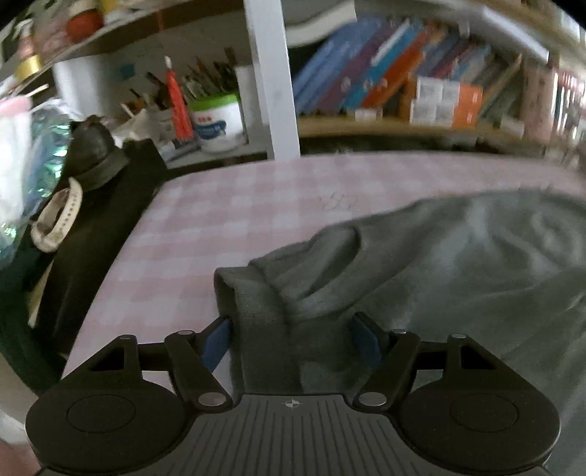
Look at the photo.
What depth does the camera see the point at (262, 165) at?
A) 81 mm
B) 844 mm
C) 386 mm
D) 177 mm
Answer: C
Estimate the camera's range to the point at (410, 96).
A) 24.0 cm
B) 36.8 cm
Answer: B
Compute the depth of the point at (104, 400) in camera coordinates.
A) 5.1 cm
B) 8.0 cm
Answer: A
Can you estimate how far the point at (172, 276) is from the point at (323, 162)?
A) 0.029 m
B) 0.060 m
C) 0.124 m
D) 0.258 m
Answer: D
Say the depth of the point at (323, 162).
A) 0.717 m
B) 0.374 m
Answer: B
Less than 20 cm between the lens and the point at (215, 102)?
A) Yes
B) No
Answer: B
